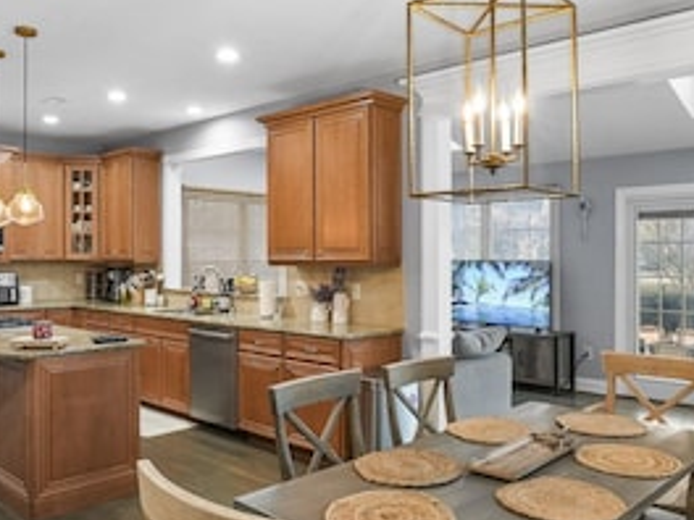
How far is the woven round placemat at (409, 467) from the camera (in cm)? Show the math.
Edges: (352, 467), (463, 467)
Actual size ≈ 33.8 cm
Apparent size = 463 - 352 = 111 px
Focal length ≈ 690 px
Depth = focal length × actual size / apparent size = 690 × 33.8 / 111 = 210.1 cm
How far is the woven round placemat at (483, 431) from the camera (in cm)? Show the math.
Edges: (445, 431), (531, 431)
Actual size ≈ 31.1 cm
Apparent size = 531 - 445 = 86 px
Depth = focal length × actual size / apparent size = 690 × 31.1 / 86 = 249.5 cm
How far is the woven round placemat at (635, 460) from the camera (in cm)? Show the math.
Edges: (574, 451), (681, 469)
Actual size ≈ 33.8 cm
Apparent size = √((681 - 574)² + (469 - 451)²) = 109 px
Depth = focal length × actual size / apparent size = 690 × 33.8 / 109 = 214.0 cm
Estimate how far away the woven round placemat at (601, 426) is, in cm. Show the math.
Edges: (556, 421), (647, 428)
Actual size ≈ 33.9 cm
Apparent size = √((647 - 556)² + (428 - 421)²) = 91 px
Depth = focal length × actual size / apparent size = 690 × 33.9 / 91 = 257.0 cm
